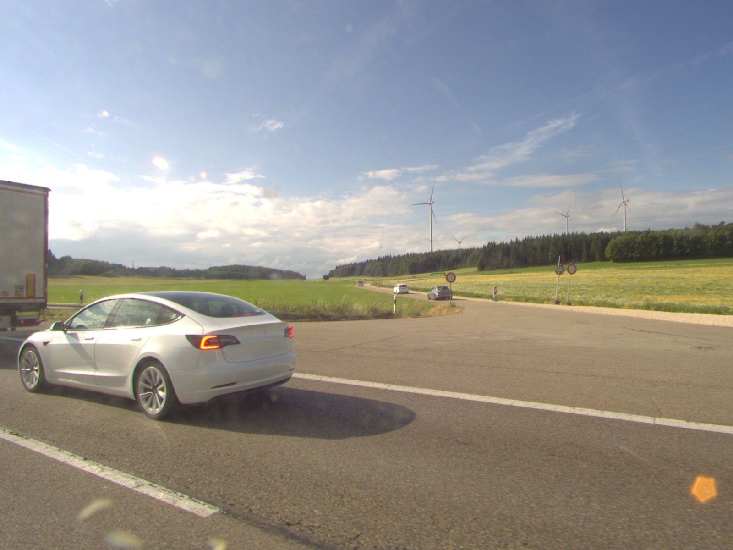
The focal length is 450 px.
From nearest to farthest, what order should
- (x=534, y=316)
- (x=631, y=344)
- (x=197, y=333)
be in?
1. (x=197, y=333)
2. (x=631, y=344)
3. (x=534, y=316)

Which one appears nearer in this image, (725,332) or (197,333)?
(197,333)

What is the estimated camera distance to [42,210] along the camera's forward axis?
11.9 meters

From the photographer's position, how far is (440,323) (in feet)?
61.3

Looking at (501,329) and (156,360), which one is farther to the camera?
(501,329)

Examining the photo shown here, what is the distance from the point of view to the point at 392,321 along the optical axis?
20766 millimetres

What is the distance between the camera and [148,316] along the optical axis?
5883 mm

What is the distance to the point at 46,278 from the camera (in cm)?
1189

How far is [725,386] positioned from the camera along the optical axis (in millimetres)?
6610

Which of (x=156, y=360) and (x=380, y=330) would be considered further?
(x=380, y=330)

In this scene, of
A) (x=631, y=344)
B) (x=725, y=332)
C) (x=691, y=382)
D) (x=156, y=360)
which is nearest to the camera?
(x=156, y=360)

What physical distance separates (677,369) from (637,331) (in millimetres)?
7653

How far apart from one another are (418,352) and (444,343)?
177cm

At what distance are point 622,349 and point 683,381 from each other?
4082mm

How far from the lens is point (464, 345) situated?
11664 mm

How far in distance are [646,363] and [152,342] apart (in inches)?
345

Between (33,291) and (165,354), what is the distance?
8.99 meters

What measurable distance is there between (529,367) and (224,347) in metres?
5.74

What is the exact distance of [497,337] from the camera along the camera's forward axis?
43.4 feet

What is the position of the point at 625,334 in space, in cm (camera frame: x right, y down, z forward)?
(810, 180, 1378)

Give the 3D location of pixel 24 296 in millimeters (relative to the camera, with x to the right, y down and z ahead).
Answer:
(-8497, 528, 11473)

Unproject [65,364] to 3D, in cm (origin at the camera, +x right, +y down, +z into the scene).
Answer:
(-413, 118, 628)

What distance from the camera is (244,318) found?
5.54 m
